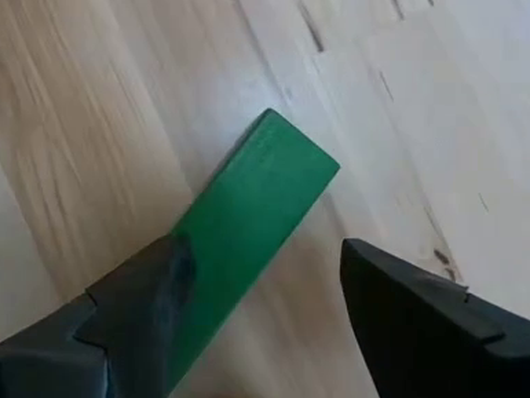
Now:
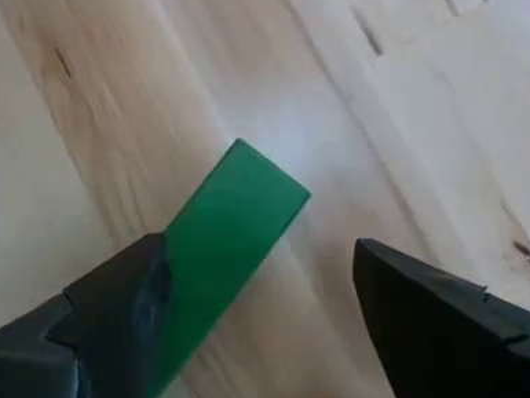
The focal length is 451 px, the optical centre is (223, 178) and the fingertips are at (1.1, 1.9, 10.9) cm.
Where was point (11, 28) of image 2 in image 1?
out of view
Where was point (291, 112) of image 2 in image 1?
[225, 103]
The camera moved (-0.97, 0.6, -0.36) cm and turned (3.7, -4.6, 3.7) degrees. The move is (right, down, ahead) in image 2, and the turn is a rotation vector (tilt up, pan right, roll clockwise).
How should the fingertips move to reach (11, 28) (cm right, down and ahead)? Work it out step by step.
In image 1: out of view, so can't triangulate
Estimated depth ≈ 13.2 cm
Right of the camera = (x - centre x) · depth / focal length = (11 - 223) · 13.2 / 451 = -6.2 cm
Down from the camera = (y - centre y) · depth / focal length = (28 - 178) · 13.2 / 451 = -4.4 cm
Offset = (right, down, depth) - fingertips = (-6.2, -4.4, 13.2) - (1.1, 1.9, 10.9) = (-7.3, -6.3, 2.3) cm
Between the fingers? no
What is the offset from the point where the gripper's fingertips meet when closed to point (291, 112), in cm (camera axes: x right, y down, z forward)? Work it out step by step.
In image 1: (225, 103)
Lens distortion: small
Without the rotation = (225, 103) rotated by (-3.7, 4.6, -3.7) degrees = (257, 131)
Shift in x = 257 - 291 = -34 px
Pixels from centre = 257 - 223 = 34 px
Depth = (focal length · move right - pixels from centre · move ahead) / shift = (451 · (-0.97) - 34 · (-0.36)) / (-34) = (-437.47 - (-12.24)) / (-34) = -425.23 / (-34) = 12.5 cm
Right of the camera = (x - centre x) · depth / focal length = (291 - 223) · 12.5 / 451 = 1.9 cm
Down from the camera = (y - centre y) · depth / focal length = (112 - 178) · 12.5 / 451 = -1.8 cm
Offset = (right, down, depth) - fingertips = (1.9, -1.8, 12.5) - (1.1, 1.9, 10.9) = (0.8, -3.7, 1.6) cm
Between the fingers? no
